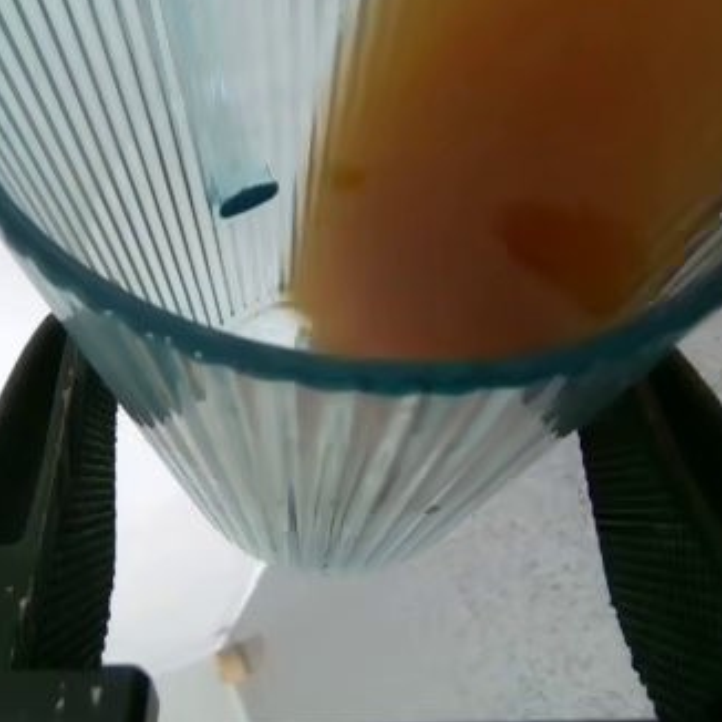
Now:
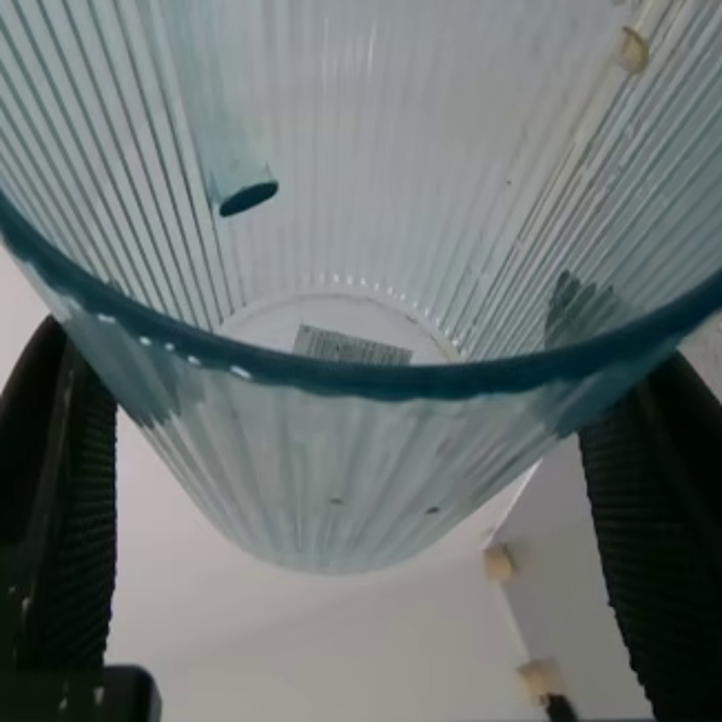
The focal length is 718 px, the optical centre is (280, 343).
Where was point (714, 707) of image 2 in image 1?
on the gripper
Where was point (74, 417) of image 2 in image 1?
on the gripper
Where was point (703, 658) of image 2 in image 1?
on the gripper
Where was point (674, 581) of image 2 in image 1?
on the gripper
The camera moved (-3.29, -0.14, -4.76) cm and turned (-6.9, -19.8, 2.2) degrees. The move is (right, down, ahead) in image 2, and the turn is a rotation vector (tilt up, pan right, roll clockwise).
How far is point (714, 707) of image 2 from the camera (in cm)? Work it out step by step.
Same point in image 1: it moves with the camera, so can't triangulate
Depth by eye ≈ 7.5 cm
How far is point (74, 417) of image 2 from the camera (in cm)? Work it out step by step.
Same point in image 1: it moves with the camera, so can't triangulate
Depth by eye ≈ 9.0 cm
